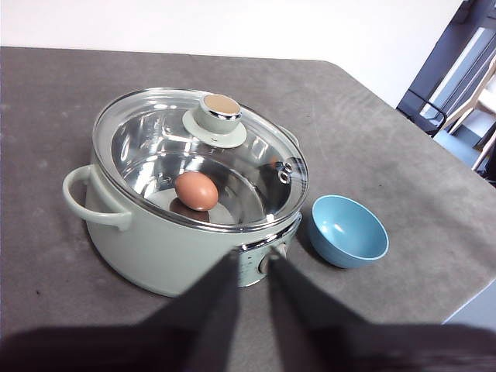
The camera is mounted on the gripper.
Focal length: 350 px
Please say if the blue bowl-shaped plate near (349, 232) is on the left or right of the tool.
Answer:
Right.
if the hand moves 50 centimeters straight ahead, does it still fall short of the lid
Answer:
No.
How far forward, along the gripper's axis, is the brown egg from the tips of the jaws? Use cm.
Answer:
26.9 centimeters.
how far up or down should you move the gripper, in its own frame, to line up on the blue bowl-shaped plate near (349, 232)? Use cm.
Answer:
18.4 centimeters down.
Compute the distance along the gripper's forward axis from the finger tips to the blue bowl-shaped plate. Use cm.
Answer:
36.8 centimeters.
